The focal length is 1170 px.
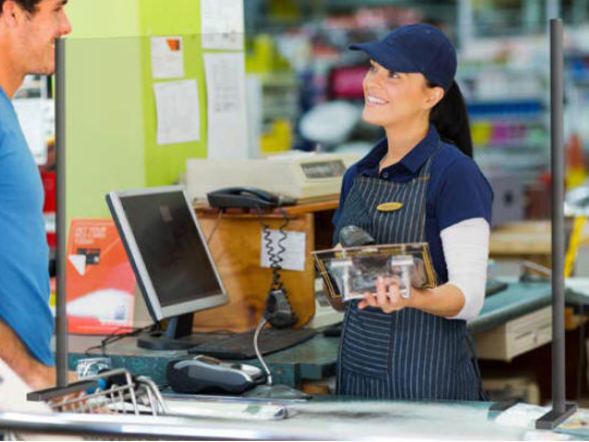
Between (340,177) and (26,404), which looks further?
(340,177)

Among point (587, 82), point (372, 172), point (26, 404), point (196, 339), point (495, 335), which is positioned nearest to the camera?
point (26, 404)

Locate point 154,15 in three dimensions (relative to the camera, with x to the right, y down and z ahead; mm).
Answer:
(-440, -643, 3648)

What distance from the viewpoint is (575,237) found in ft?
17.4

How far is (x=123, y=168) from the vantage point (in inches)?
141

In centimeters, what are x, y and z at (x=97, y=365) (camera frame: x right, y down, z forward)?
(-52, 38, 306)

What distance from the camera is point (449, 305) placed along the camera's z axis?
249 centimetres

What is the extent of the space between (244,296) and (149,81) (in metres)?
0.73

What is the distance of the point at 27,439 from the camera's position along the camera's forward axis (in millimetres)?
2048

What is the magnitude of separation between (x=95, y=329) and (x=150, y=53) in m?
0.86

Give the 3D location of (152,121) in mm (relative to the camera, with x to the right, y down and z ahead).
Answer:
(-440, -310, 3623)

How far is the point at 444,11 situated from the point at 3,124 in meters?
7.99

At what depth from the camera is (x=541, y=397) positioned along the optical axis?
4.57m

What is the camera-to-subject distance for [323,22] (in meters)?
10.1

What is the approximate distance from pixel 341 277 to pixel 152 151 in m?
1.52

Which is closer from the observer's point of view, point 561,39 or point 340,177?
point 561,39

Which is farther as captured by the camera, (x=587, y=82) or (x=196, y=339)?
(x=587, y=82)

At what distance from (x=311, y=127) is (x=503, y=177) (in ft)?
9.82

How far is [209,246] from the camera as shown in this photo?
11.5 ft

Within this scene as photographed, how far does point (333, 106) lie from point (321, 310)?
566 centimetres

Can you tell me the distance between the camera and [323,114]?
906cm

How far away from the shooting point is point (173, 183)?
146 inches

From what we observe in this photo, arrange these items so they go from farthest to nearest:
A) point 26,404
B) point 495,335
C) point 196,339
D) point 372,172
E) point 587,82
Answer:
point 587,82 > point 495,335 > point 196,339 > point 372,172 > point 26,404
